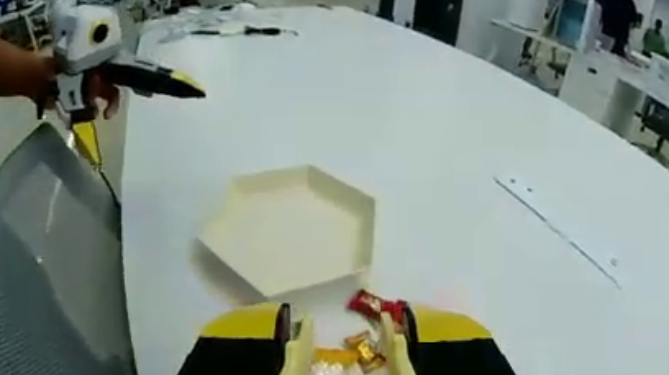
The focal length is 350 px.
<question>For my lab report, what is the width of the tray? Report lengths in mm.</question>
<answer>213 mm</answer>
